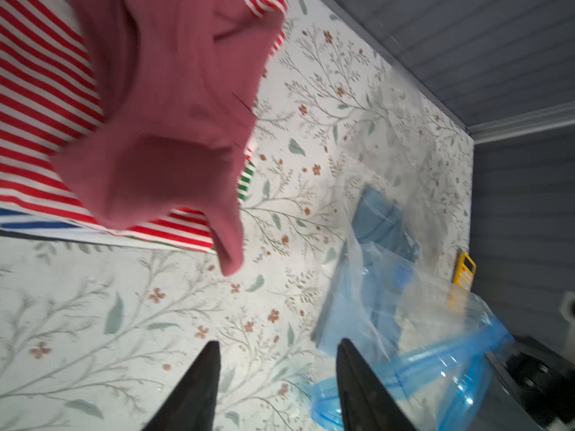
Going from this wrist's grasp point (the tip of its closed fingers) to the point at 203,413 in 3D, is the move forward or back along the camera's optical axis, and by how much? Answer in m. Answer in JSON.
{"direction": "back", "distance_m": 0.020}

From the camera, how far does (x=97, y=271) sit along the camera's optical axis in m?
0.202

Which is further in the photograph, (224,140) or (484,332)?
(484,332)

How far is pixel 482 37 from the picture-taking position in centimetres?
45.7

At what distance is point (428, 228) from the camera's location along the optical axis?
56.6 centimetres

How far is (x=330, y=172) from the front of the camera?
14.78 inches

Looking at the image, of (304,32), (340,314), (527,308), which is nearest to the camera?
(304,32)

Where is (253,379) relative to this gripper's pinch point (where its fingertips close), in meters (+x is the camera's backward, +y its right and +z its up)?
(-0.200, -0.039, -0.138)

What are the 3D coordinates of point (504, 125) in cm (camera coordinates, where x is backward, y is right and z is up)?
(-70.5, 60.7, 23.6)

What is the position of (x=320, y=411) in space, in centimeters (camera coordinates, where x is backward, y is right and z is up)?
(-33.9, 4.4, -25.6)

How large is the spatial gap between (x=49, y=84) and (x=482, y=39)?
64.2 centimetres

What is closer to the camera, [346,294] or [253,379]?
[253,379]

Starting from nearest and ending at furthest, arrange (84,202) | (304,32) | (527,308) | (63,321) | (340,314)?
(84,202)
(63,321)
(304,32)
(340,314)
(527,308)

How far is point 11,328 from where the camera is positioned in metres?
0.171

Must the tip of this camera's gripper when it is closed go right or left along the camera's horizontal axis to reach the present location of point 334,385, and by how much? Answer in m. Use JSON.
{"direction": "right", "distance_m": 0.071}

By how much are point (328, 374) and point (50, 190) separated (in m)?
0.394

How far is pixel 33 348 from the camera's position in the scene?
17.8 centimetres

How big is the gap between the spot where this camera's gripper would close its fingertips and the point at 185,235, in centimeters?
14.4

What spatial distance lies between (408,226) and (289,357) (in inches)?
13.68

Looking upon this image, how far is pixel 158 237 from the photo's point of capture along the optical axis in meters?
0.197

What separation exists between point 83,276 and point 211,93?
182mm

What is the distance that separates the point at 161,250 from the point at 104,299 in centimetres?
5.8

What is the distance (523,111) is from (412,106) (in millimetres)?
380

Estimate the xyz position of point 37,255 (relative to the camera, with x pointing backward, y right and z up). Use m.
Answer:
(-0.180, -0.195, -0.030)

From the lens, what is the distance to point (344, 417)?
8.7cm

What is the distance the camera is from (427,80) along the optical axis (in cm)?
58.0

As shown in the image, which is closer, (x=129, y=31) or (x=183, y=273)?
(x=129, y=31)
